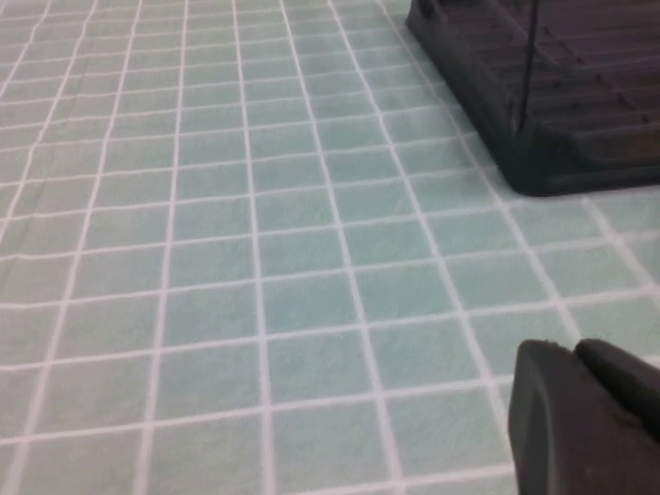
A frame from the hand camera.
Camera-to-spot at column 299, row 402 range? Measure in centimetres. 28.8
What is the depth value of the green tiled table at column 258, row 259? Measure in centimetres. 36.9
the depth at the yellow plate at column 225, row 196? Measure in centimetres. No yellow plate visible
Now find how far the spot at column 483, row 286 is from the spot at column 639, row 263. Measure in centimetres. 8.6
